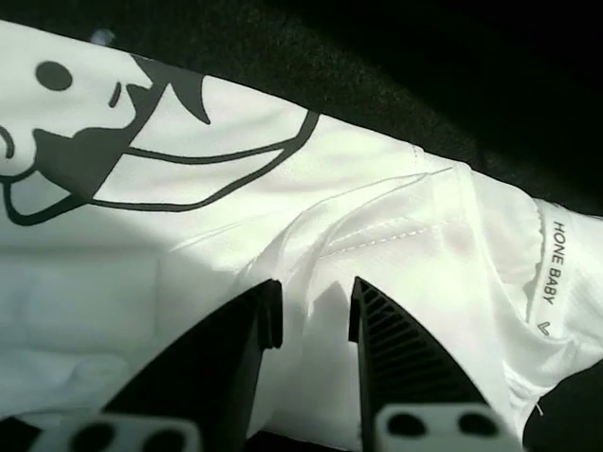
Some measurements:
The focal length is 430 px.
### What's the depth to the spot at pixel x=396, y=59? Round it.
6 inches.

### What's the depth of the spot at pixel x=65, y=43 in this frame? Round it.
5 inches.

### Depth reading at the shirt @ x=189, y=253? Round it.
5 inches.

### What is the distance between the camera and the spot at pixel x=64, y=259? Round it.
5 inches.

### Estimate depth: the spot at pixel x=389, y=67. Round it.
6 inches.

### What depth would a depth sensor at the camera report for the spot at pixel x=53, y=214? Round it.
6 inches.

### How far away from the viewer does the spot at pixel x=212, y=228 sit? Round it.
5 inches.

